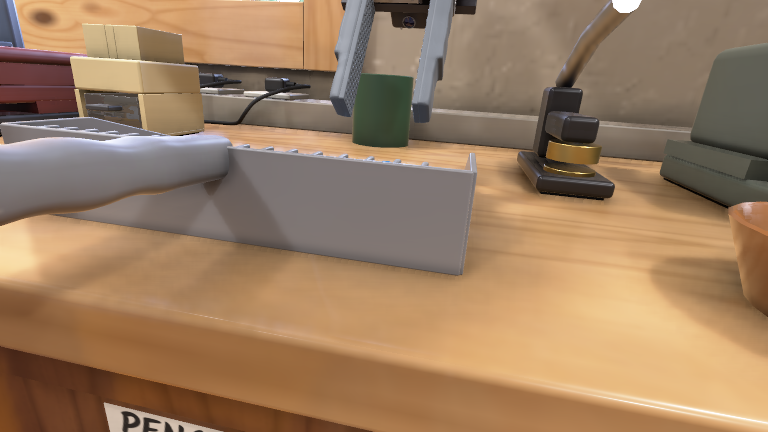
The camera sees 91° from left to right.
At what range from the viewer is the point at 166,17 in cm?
69.7

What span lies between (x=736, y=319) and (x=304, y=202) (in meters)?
0.18

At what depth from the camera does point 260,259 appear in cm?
17.5

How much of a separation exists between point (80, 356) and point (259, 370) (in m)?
0.08

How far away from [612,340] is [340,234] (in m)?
0.11

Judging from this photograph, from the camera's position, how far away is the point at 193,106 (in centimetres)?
50.1

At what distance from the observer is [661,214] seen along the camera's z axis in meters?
0.29

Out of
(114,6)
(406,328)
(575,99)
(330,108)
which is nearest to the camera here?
(406,328)

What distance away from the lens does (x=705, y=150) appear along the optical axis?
343 mm

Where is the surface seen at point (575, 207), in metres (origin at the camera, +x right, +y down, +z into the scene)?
(0.145, -0.006, 0.290)

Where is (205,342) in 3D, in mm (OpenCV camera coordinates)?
(-62, 44, 133)

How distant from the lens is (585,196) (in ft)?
1.04

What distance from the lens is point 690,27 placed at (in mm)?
560

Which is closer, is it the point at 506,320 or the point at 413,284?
the point at 506,320

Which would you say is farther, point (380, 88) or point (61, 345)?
point (380, 88)

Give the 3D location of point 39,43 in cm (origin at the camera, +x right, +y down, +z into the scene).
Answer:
(-69.3, -34.7, 76.8)

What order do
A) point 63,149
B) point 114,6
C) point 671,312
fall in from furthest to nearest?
point 114,6 > point 671,312 > point 63,149

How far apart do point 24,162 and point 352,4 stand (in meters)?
0.24

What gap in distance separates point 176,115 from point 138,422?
39.5 centimetres

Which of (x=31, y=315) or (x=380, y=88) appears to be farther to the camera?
(x=380, y=88)

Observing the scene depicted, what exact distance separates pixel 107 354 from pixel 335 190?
0.356ft

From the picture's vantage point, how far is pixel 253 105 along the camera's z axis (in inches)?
23.40

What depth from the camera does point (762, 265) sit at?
0.15 m
